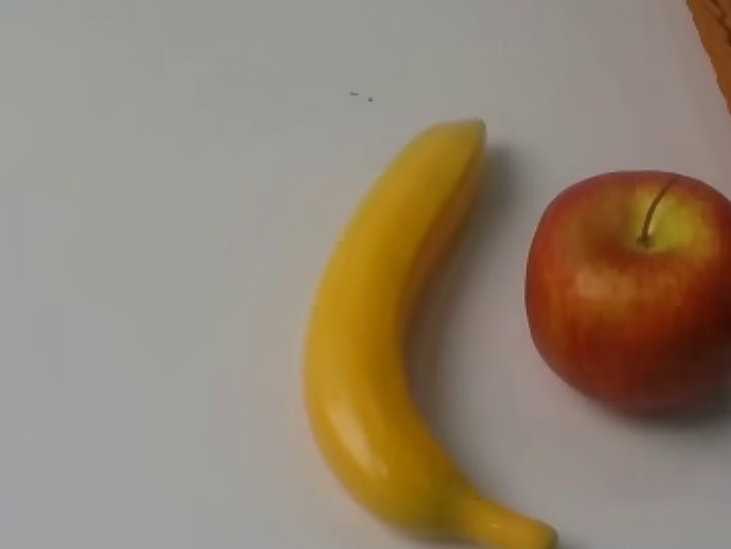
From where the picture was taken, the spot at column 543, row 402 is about 0.446 metres away.
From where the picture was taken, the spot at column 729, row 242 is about 0.399 metres away.
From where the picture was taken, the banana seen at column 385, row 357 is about 0.424 metres away.
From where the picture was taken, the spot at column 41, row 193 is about 0.506 metres away.
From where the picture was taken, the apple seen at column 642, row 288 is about 0.391 metres away.
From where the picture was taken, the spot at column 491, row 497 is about 0.422 metres away.
